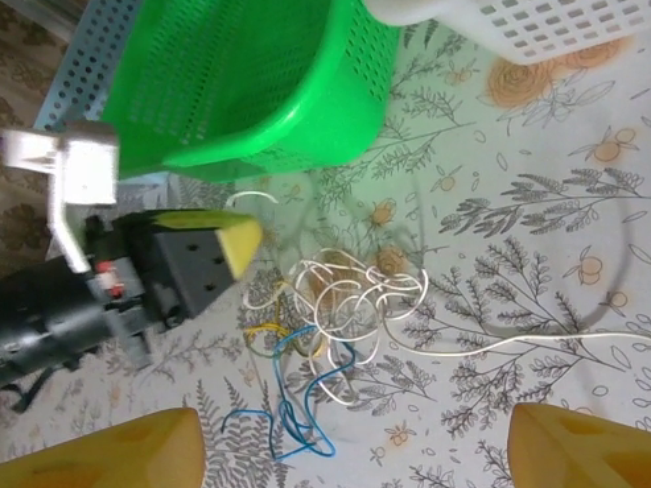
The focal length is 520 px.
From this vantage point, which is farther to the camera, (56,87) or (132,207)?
(56,87)

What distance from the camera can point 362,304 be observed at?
1.049ft

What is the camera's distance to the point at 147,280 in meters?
0.29

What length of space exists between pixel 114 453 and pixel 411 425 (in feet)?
0.72

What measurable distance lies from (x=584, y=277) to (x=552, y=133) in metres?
0.08

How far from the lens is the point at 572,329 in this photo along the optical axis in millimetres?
234

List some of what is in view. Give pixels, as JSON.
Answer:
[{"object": "cables", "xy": [337, 302]}, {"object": "blue cable", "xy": [297, 426]}]

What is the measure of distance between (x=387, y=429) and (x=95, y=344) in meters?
0.17

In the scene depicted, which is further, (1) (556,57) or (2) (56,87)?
(2) (56,87)

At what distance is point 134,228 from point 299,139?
0.360 ft

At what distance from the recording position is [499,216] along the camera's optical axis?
0.911ft

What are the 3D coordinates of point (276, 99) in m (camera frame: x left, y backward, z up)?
(0.042, -0.448, 0.125)

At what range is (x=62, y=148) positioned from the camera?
260 mm

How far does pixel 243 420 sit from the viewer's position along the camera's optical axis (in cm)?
35.4

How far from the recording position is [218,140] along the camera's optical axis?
0.999 ft

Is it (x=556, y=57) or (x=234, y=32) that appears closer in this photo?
(x=556, y=57)

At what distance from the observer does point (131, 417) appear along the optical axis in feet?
1.44

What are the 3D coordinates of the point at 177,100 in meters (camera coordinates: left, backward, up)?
(0.135, -0.474, 0.131)
